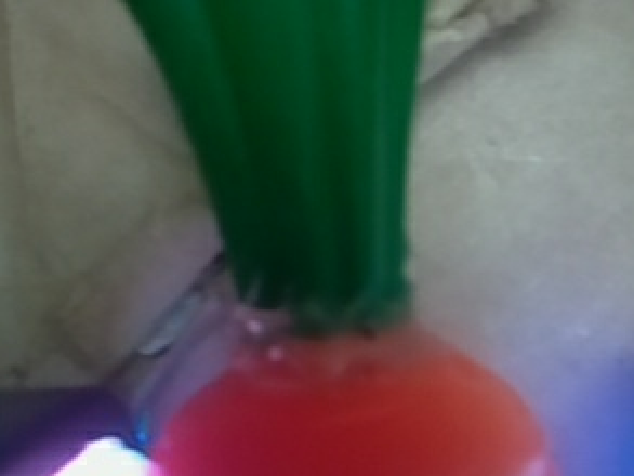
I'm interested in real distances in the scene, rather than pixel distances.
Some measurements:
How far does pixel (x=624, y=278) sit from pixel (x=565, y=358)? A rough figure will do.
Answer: about 10 mm
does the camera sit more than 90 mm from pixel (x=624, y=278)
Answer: no
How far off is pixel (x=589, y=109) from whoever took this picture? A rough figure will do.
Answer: about 67 mm
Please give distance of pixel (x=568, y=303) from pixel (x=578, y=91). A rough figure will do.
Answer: about 21 mm
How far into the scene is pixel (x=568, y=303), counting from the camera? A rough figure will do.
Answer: about 70 mm
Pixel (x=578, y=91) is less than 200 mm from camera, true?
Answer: yes
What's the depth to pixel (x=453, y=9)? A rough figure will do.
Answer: about 67 mm
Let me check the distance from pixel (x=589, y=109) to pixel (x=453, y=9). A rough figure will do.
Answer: about 16 mm
